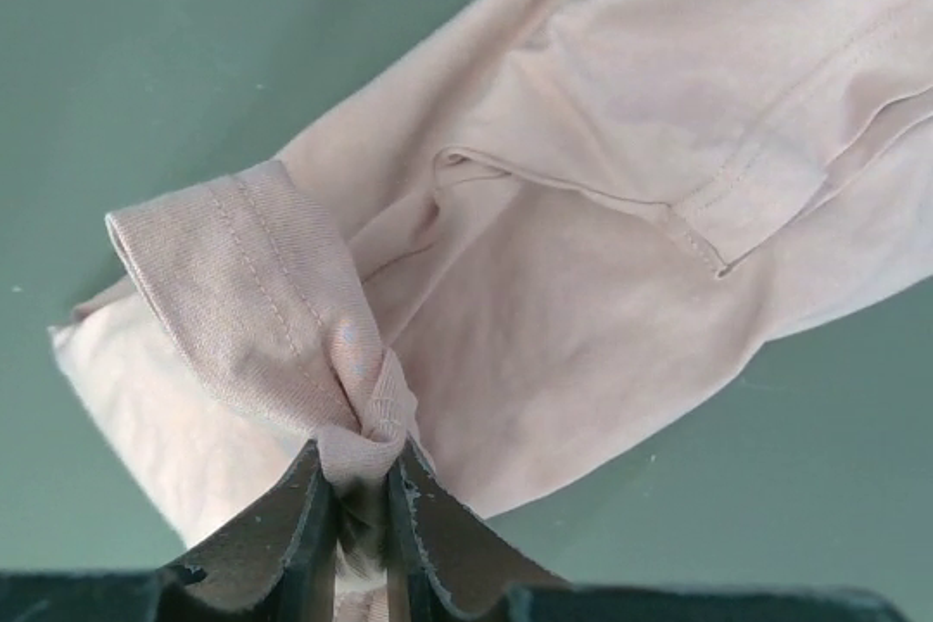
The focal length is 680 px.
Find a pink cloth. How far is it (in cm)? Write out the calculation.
Location: (647, 166)
Edge pixels: (415, 49), (686, 410)
Apparent size = √((686 − 415)² + (410 − 49)²) = 451 px
Actual size ≈ 15.7 cm
Distance = focal length × actual size ÷ apparent size = 680 × 15.7 ÷ 451 = 23.7 cm
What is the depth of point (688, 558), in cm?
27.3
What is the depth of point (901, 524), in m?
0.258
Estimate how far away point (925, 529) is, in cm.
25.7
